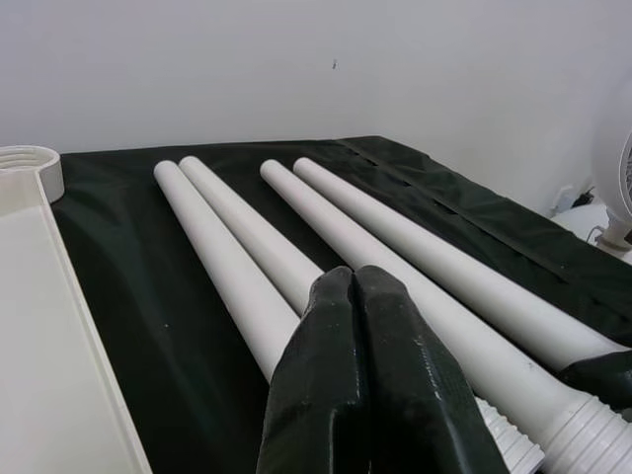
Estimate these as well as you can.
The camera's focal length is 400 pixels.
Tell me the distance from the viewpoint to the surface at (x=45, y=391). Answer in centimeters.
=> It's about 19 cm away.
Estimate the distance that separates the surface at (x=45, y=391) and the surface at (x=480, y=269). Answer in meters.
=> ~0.29 m
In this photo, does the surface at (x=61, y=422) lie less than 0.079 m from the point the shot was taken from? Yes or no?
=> no
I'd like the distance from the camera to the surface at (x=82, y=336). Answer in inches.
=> Its depth is about 9 in.
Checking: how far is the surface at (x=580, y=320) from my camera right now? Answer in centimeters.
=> Estimated at 35 cm.
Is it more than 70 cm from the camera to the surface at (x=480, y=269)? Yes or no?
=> no
